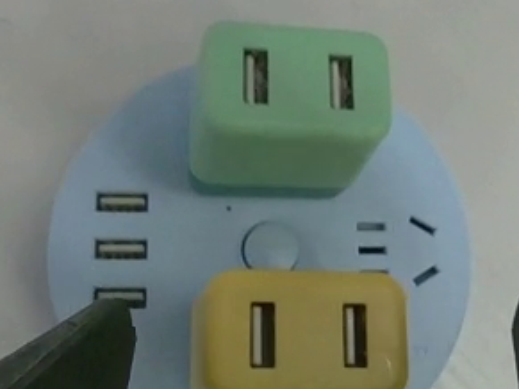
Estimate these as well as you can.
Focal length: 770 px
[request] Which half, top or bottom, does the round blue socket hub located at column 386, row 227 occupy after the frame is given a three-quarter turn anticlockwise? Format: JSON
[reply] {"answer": "bottom"}
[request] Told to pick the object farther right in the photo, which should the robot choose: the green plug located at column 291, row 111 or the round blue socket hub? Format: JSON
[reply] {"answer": "the round blue socket hub"}
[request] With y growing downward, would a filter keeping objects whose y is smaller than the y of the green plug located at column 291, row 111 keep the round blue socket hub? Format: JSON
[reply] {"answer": "no"}
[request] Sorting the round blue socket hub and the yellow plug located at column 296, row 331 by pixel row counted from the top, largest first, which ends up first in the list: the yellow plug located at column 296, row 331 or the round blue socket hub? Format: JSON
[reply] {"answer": "the yellow plug"}
